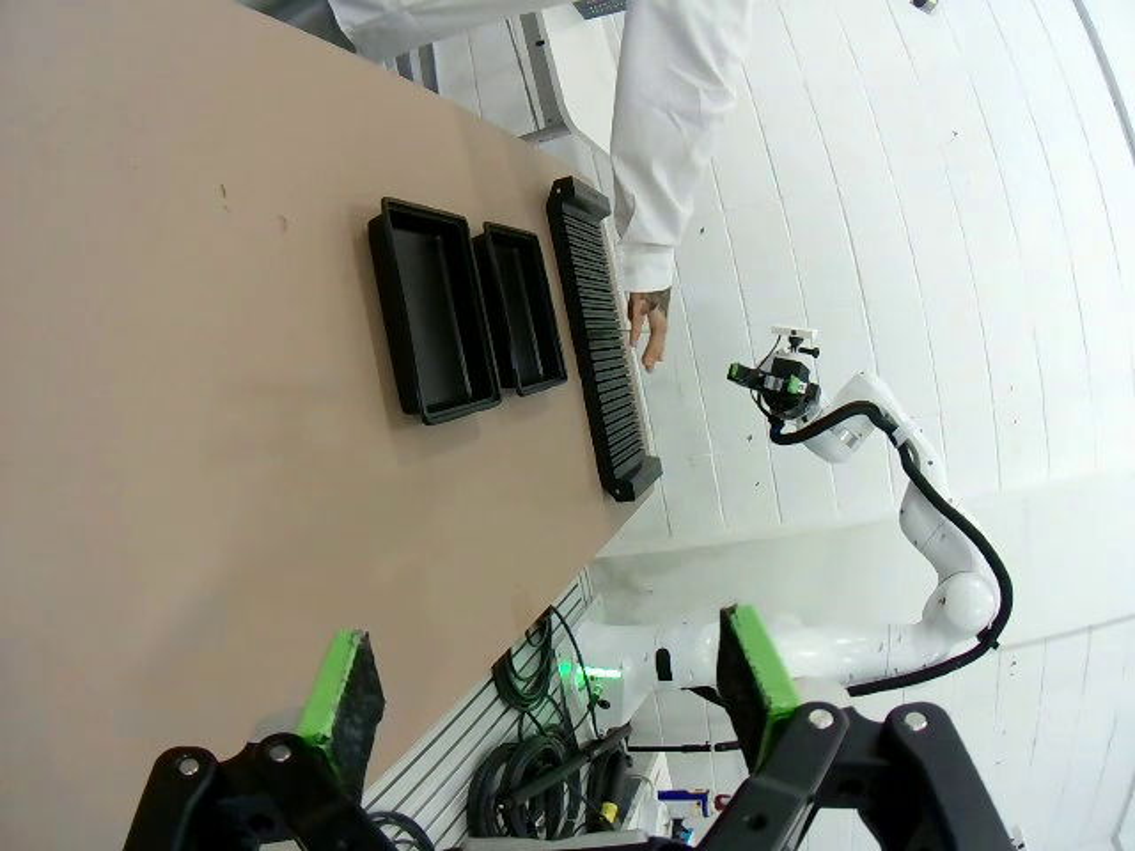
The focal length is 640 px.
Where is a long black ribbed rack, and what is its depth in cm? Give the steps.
Position in the image: (577, 208)
Edges: (572, 178), (635, 498)
Size in pixels = sqrt((635 - 572)^2 + (498 - 178)^2) = 326 px
Actual size ≈ 47.1 cm
Depth = focal length * actual size / size in pixels = 640 * 47.1 / 326 = 92.5 cm
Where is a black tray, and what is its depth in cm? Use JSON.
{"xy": [419, 243], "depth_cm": 56.8}
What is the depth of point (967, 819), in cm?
7.0
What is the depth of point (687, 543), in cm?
215.6
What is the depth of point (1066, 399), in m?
1.586
